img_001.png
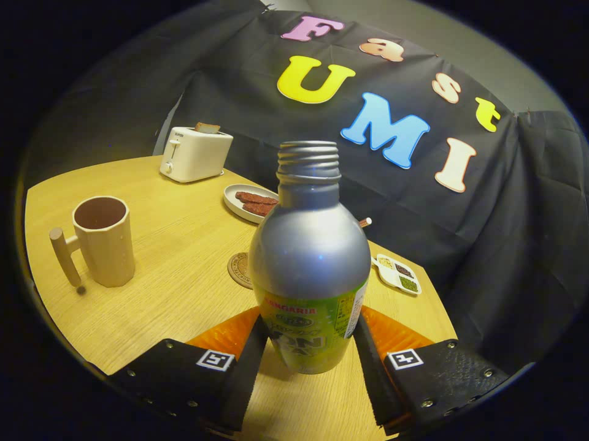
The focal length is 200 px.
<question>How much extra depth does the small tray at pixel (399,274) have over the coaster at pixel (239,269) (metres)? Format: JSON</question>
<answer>{"answer_m": 0.158}</answer>
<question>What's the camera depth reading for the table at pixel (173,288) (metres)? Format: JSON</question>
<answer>{"answer_m": 0.232}</answer>
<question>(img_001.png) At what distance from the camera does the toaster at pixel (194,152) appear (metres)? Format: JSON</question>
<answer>{"answer_m": 0.490}</answer>
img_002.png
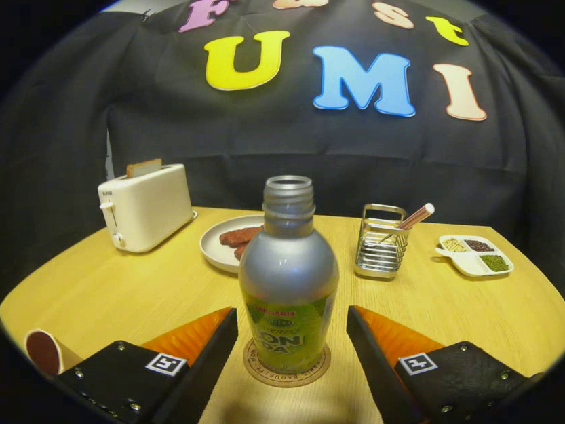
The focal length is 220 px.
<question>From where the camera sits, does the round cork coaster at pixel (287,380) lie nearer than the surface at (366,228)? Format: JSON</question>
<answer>{"answer": true}</answer>
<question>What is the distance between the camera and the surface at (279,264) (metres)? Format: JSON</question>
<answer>{"answer_m": 0.106}</answer>
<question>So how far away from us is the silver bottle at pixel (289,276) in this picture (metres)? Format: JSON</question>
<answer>{"answer_m": 0.104}</answer>
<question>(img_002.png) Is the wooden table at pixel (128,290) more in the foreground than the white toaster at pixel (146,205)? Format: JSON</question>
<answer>{"answer": true}</answer>
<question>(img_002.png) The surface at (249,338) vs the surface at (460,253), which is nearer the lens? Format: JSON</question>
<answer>{"answer": "surface at (249,338)"}</answer>
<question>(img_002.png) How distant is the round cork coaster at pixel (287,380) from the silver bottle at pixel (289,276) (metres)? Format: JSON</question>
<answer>{"answer_m": 0.143}</answer>
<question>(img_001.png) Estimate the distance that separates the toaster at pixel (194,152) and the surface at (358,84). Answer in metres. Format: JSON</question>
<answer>{"answer_m": 0.711}</answer>
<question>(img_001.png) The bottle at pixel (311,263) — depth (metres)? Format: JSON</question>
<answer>{"answer_m": 0.078}</answer>
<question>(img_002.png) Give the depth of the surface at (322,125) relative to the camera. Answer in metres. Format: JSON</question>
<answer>{"answer_m": 0.605}</answer>
